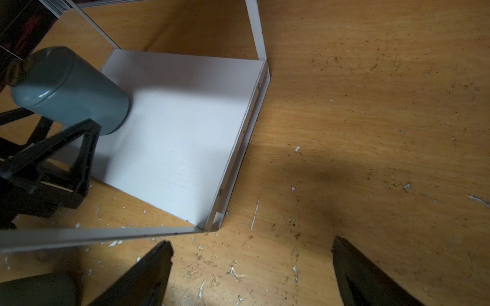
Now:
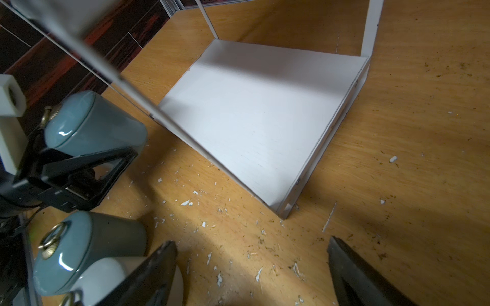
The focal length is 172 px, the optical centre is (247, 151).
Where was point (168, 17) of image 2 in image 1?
[54, 18]
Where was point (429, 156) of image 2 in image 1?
[321, 141]
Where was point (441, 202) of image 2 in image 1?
[332, 178]
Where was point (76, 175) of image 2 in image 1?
moved
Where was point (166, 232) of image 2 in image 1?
[96, 284]
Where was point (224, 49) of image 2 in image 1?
[130, 61]
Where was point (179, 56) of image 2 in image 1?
hidden
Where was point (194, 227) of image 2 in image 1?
[128, 266]
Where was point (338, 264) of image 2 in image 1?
on the gripper
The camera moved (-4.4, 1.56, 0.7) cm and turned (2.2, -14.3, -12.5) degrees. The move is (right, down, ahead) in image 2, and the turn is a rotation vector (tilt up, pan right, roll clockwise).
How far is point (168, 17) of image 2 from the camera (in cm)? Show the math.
Same point in image 1: (54, 18)
Lens distortion: small, but non-square pixels can throw off triangulation
Depth ≈ 68.6 cm
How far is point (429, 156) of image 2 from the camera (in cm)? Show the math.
Same point in image 1: (321, 141)
Lens distortion: small
With the camera's turn undone = (321, 141) rotated by (-2.2, 14.3, 12.5) degrees = (379, 171)
Shift in x = 379 - 429 = -50 px
Pixels from centre = 379 - 247 = 132 px
Depth = (focal length * move right - pixels from centre * move ahead) / shift = (172 * (-4.4) - 132 * 0.7) / (-50) = (-756.8 - 92.4) / (-50) = -849.2 / (-50) = 17.0 cm
